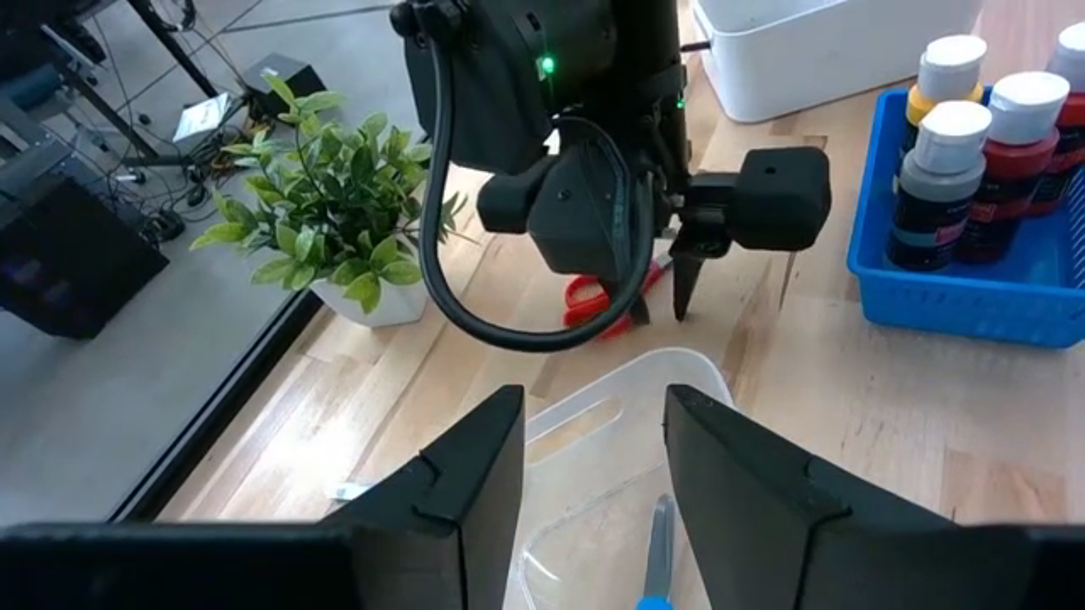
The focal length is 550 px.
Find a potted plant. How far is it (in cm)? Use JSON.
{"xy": [333, 214], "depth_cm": 35.7}
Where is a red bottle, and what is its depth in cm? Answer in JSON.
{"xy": [1029, 94], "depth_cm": 24.3}
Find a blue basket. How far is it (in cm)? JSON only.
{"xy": [1011, 299], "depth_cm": 24.2}
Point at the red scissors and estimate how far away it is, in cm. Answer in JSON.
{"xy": [585, 297], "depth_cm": 38.5}
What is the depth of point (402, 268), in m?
0.336
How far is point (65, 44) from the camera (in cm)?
296.3
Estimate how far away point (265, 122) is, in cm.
309.8
